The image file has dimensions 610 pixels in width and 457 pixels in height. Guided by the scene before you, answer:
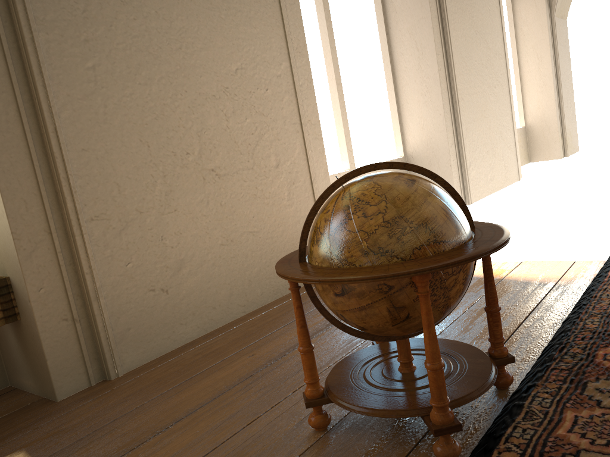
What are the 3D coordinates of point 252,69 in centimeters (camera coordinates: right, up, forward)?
(-58, 187, 583)

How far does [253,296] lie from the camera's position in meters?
5.72

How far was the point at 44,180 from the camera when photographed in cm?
414

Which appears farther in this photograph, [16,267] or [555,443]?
[16,267]

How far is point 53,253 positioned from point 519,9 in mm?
15868

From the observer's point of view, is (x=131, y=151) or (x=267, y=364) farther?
(x=131, y=151)

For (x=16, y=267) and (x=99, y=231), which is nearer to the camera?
(x=16, y=267)

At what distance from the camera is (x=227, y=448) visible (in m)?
3.02

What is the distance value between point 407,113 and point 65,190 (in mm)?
7487

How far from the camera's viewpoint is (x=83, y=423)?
12.1ft

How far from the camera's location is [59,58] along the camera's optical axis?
4176mm

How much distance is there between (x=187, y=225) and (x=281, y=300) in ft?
4.75

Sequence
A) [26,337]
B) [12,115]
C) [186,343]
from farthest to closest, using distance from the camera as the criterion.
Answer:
[186,343] → [26,337] → [12,115]

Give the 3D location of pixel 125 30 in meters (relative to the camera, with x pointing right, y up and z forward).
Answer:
(-1.58, 1.83, 4.64)

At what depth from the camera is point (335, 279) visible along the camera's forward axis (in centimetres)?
242

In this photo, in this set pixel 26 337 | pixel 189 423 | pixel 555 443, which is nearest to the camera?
pixel 555 443

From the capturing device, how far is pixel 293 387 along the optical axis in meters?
3.66

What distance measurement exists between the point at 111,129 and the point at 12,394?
95.1 inches

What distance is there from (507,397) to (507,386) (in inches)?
3.6

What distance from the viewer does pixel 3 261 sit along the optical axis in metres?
4.16

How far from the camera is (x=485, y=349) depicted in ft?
12.1

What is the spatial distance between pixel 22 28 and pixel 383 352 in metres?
3.55

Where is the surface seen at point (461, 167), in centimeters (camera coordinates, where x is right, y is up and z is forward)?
(304, 139, 1024)
